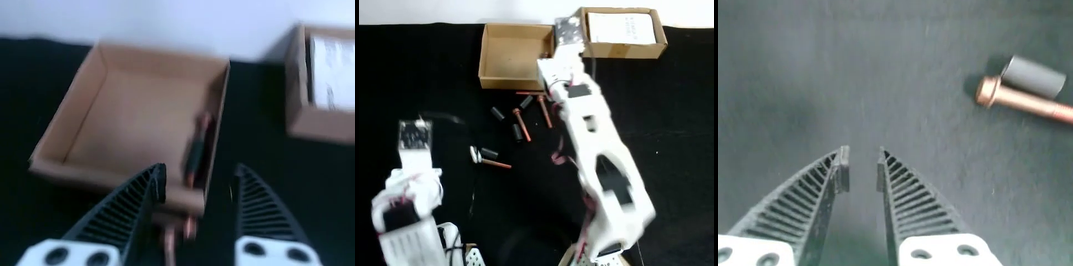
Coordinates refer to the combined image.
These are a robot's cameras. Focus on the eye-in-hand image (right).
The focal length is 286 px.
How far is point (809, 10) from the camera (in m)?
0.223
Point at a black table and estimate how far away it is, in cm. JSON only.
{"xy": [762, 53], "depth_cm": 22.4}
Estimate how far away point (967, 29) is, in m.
0.201
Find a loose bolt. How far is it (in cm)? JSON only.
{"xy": [1025, 103], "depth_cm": 18.2}
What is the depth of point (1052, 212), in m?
0.179
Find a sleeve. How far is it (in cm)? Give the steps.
Position in the image: (1035, 76)
Endpoints: (1027, 91), (1037, 63)
Apparent span = sqrt((1037 - 1027)^2 + (91 - 63)^2) = 30 px
Actual span ≈ 1.8 cm
Depth = focal length * actual span / apparent span = 286 * 1.8 / 30 = 17.2 cm
